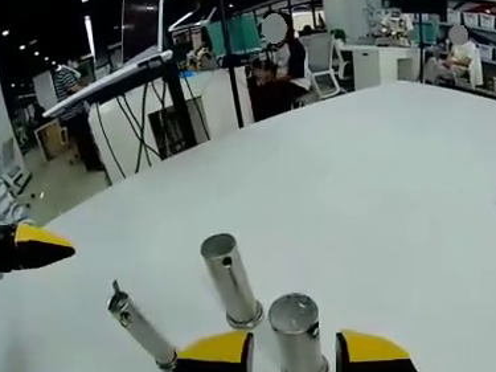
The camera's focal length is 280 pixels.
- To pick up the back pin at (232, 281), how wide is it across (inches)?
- 0.7 in
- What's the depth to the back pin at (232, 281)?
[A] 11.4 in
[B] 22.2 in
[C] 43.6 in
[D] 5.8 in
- [D]
